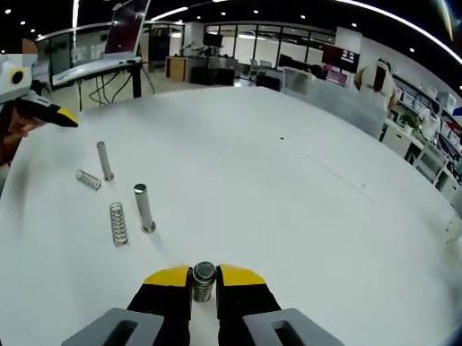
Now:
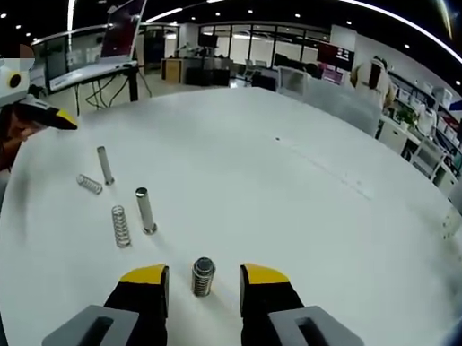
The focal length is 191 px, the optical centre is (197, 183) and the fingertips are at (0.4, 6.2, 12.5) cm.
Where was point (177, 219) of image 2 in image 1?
[176, 217]
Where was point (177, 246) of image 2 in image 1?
[175, 245]
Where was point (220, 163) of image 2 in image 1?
[222, 162]
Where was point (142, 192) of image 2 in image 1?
[140, 188]
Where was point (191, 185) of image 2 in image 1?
[192, 182]
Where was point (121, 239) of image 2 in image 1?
[118, 236]
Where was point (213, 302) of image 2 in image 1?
[212, 308]
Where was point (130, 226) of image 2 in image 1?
[128, 223]
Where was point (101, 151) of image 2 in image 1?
[101, 147]
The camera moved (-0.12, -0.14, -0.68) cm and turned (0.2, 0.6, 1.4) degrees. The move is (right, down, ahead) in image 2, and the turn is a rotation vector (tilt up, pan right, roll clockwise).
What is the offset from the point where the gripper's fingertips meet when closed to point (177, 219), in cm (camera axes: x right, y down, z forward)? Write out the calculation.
Same point in image 1: (176, 217)
Lens distortion: small
Corrected for the turn = (176, 217) rotated by (-0.2, -0.6, -1.4) degrees = (175, 218)
Parallax in x = 175 - 177 = -2 px, too small to triangulate
Estimated depth ≈ 22.4 cm
Right of the camera = (x - centre x) * depth / focal length = (177 - 197) * 22.4 / 191 = -2.3 cm
Down from the camera = (y - centre y) * depth / focal length = (219 - 183) * 22.4 / 191 = 4.2 cm
Offset = (right, down, depth) - fingertips = (-2.3, 4.2, 22.4) - (0.4, 6.2, 12.5) = (-2.7, -2.0, 9.9) cm
Between the fingers? no
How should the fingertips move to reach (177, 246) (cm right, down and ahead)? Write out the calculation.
Same point in image 1: (175, 245)
Lens distortion: small
Corrected for the turn = (175, 245) rotated by (-0.2, -0.6, -1.4) degrees = (174, 246)
Parallax in x = 174 - 177 = -3 px, too small to triangulate
Estimated depth ≈ 19.5 cm
Right of the camera ≈ -2.2 cm
Down from the camera ≈ 6.7 cm
Offset = (right, down, depth) - fingertips = (-2.2, 6.7, 19.5) - (0.4, 6.2, 12.5) = (-2.6, 0.5, 7.0) cm
Between the fingers? no
